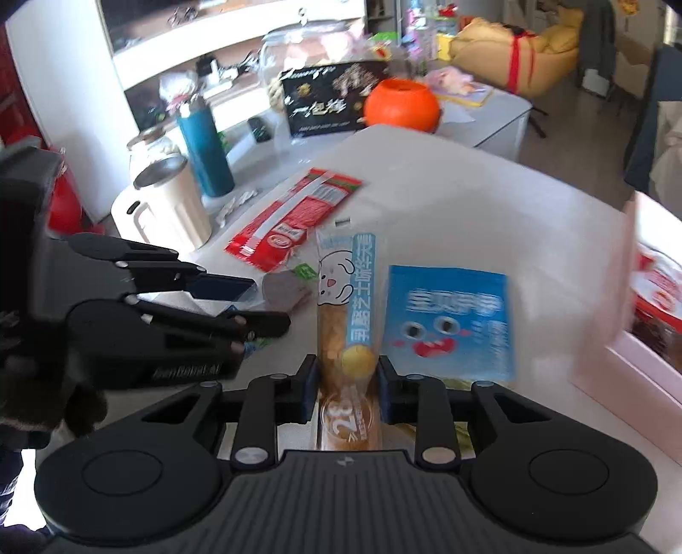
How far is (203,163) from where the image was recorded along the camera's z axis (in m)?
0.48

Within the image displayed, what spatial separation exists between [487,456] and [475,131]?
2.534ft

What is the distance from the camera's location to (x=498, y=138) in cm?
68.3

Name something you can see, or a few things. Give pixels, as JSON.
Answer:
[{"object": "long clear-and-blue cracker packet", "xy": [348, 315]}]

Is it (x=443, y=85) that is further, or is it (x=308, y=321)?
(x=443, y=85)

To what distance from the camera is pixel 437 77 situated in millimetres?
761

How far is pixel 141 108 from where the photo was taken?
1.24m

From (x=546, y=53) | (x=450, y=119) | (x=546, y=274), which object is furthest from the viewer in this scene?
(x=546, y=53)

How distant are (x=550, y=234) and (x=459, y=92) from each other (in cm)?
73.7

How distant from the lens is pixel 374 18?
179.7 centimetres

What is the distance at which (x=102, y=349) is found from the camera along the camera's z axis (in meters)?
0.09

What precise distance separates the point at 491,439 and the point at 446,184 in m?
0.30

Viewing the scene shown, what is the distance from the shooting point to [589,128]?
161.6cm

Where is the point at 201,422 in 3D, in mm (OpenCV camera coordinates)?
(-35, 33, 66)

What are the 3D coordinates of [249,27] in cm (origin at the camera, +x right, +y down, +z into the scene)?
(-53.7, -146.3, 127.6)

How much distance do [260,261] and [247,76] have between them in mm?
1992

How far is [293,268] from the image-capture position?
0.820 feet

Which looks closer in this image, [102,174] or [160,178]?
[160,178]
